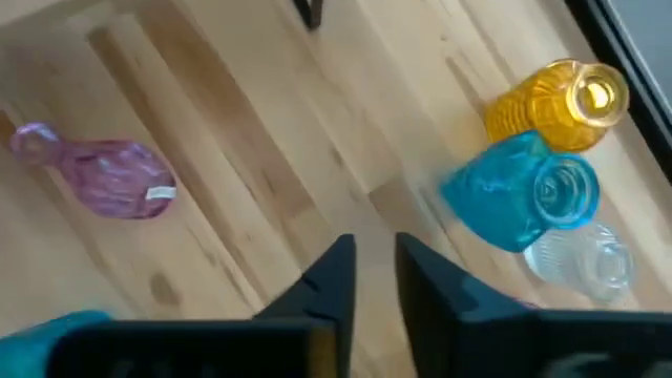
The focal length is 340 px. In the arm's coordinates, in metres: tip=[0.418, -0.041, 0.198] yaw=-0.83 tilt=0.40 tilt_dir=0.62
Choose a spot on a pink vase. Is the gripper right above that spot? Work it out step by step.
Pink vase: at (120, 179)
Going straight down, the gripper lands at: (341, 218)
Gap right in the picture ≈ -0.165 m
Gap up in the picture ≈ 0.030 m
Picture right, in the arm's axes = (cos(yaw), sin(yaw)) = (cos(-0.83), sin(-0.83)) = (0.675, -0.738)
Picture up, in the arm's axes = (-sin(yaw), cos(yaw)) = (0.738, 0.675)
Move = gap right × picture right + gap up × picture up = -0.165 × (0.675, -0.738) + 0.030 × (0.738, 0.675) = (-0.089, 0.142) m
Target = tip + move = (0.418, -0.041) + (-0.089, 0.142) = (0.329, 0.101) m
Length of the move = √((-0.089)² + 0.142²) = 0.168 m
Lined up (within 0.02 m)? 0.168 ≥ 0.02, so no
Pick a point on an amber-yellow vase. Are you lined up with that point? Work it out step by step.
Amber-yellow vase: at (568, 103)
Going straight down, the gripper lands at: (341, 218)
Gap right in the picture ≈ 0.156 m
Gap up in the picture ≈ 0.086 m
Picture right, in the arm's axes = (cos(yaw), sin(yaw)) = (cos(-0.83), sin(-0.83)) = (0.675, -0.738)
Picture up, in the arm's axes = (-sin(yaw), cos(yaw)) = (0.738, 0.675)
Move = gap right × picture right + gap up × picture up = 0.156 × (0.675, -0.738) + 0.086 × (0.738, 0.675) = (0.169, -0.057) m
Target = tip + move = (0.418, -0.041) + (0.169, -0.057) = (0.587, -0.098) m
Length of the move = √(0.169² + (-0.057)²) = 0.178 m
Lined up (within 0.02 m)? 0.178 ≥ 0.02, so no
